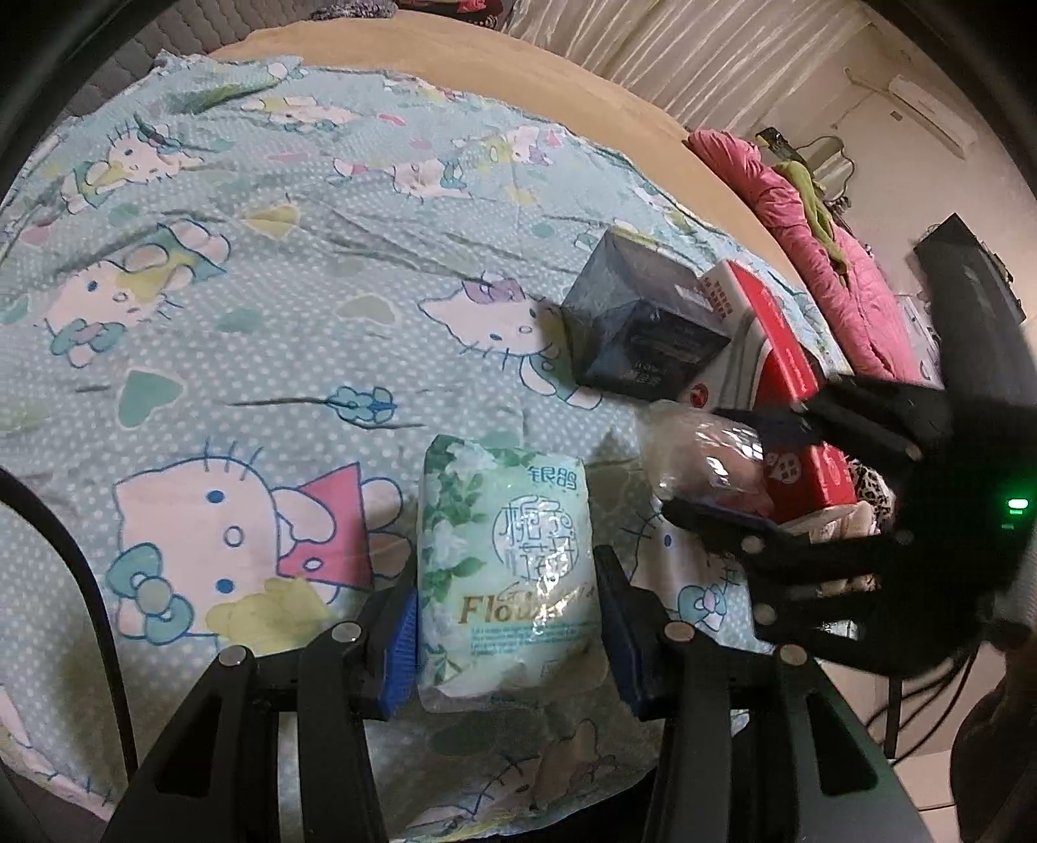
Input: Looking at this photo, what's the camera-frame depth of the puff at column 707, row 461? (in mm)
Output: 162mm
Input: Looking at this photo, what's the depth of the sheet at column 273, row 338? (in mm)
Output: 147mm
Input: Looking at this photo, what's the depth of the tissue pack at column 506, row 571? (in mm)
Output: 98mm
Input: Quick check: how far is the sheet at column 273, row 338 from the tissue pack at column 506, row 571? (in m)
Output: 0.141m
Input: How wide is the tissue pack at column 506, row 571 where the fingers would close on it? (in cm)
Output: 4.7cm
